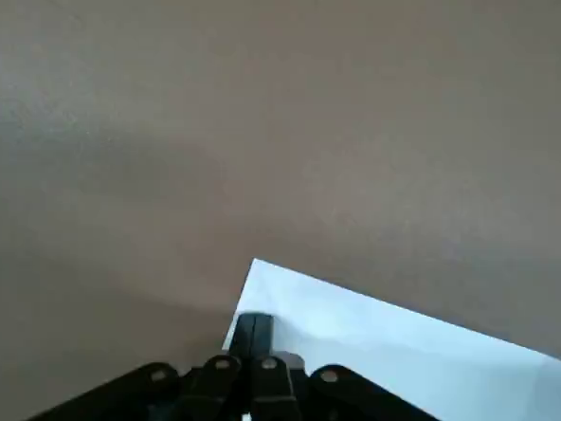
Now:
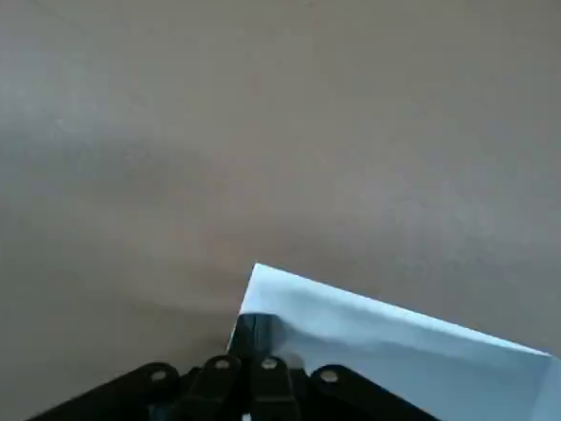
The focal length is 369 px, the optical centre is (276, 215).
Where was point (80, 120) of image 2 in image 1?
[79, 112]
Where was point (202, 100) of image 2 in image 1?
[203, 94]
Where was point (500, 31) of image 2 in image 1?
[503, 32]
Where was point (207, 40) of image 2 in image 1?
[209, 34]
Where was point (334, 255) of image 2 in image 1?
[333, 253]
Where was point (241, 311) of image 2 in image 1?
[238, 310]
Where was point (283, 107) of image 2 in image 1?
[285, 103]
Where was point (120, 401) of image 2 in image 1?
on the gripper
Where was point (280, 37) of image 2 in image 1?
[284, 33]
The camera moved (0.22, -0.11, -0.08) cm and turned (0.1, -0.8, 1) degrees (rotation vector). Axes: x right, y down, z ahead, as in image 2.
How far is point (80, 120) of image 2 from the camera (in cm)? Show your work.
In image 1: (79, 112)
Lens distortion: small
Without the rotation = (79, 112) rotated by (-0.1, 0.8, -1) degrees = (84, 117)
Parallax in x = 84 - 80 = 4 px, too small to triangulate
Estimated depth ≈ 14.8 cm
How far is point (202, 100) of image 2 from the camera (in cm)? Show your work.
In image 1: (203, 94)
Lens distortion: small
Without the rotation = (203, 94) rotated by (-0.1, 0.8, -1) degrees = (206, 96)
Parallax in x = 206 - 202 = 4 px, too small to triangulate
Estimated depth ≈ 15.3 cm
